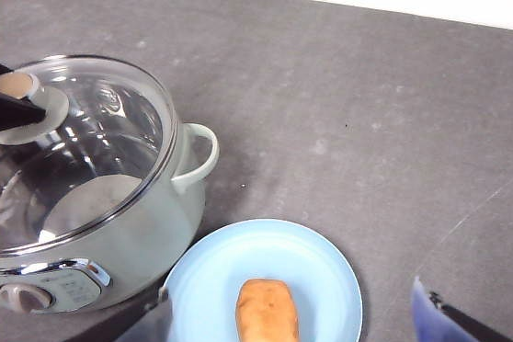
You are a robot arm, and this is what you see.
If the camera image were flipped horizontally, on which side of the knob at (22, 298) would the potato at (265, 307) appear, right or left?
left

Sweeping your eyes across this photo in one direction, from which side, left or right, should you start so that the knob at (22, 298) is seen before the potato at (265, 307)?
left

